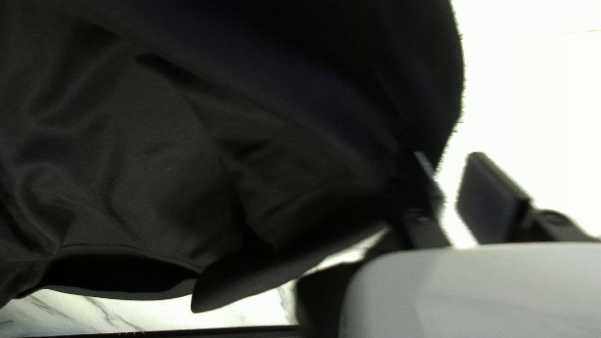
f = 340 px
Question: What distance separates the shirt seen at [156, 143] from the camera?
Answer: Around 20.5 cm.

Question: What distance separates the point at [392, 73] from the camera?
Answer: Around 15.5 cm.

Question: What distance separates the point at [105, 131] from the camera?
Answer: Around 19.7 cm.

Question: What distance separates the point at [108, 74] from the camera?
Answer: Around 17.9 cm.

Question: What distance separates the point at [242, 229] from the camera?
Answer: Around 24.3 cm.

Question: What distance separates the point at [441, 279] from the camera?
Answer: Around 7.0 cm.

